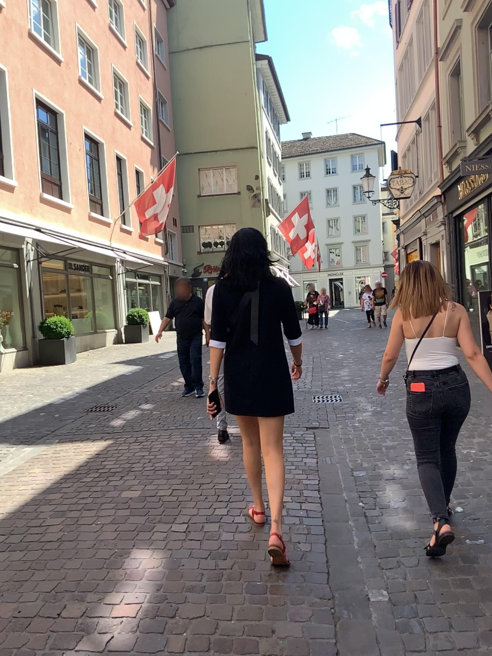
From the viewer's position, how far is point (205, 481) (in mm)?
3938

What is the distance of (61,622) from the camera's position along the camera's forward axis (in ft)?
7.43

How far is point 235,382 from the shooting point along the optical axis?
289 centimetres

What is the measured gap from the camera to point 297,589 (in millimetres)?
2486

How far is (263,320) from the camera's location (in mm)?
2893

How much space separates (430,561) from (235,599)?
0.99 metres

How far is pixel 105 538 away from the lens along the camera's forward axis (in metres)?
3.06

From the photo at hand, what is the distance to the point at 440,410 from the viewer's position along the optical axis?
2898mm

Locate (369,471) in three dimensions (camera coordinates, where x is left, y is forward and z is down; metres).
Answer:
(-0.90, 4.03, 1.07)

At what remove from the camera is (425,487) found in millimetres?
2969

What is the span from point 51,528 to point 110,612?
1074 mm

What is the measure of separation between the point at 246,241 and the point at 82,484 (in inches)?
89.4

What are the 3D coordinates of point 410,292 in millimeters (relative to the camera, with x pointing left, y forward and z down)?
(-884, 2965, -184)

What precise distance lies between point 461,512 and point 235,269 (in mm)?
1924

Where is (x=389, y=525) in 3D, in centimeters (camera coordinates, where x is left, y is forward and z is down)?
(-82, 313, 114)

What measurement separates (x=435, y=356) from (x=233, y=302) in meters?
1.12

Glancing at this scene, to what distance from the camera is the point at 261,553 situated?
2844 millimetres

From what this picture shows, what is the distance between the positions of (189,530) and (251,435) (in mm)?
647
